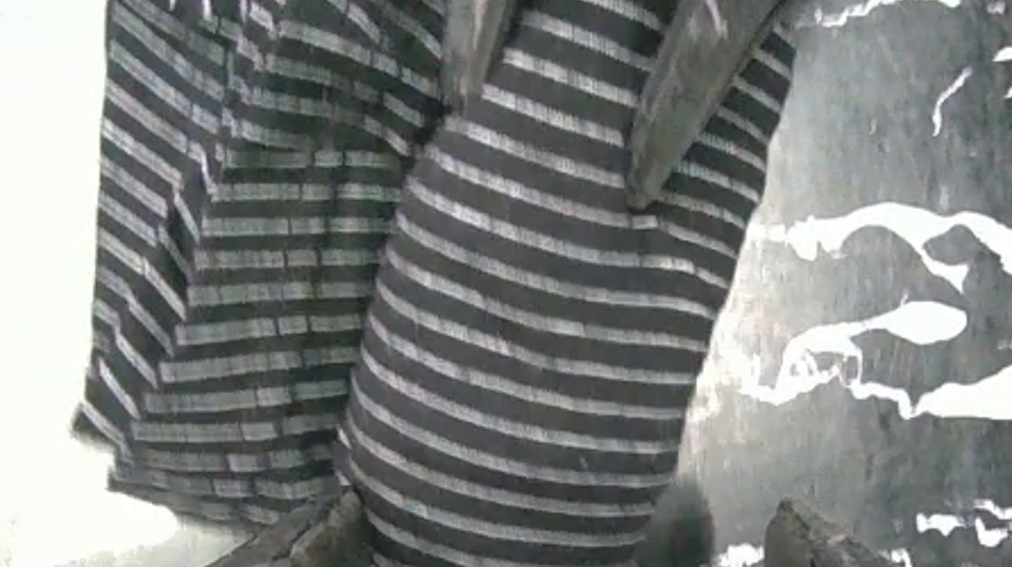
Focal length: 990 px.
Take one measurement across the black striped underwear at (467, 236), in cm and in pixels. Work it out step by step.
Real size ~ 9.7 cm
Opposite edges: (103, 185), (732, 274)
Apparent size = sqrt((732 - 103)**2 + (274 - 185)**2) = 635 px
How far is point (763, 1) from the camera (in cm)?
10.3
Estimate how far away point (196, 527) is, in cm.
16.2
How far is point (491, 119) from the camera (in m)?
0.127
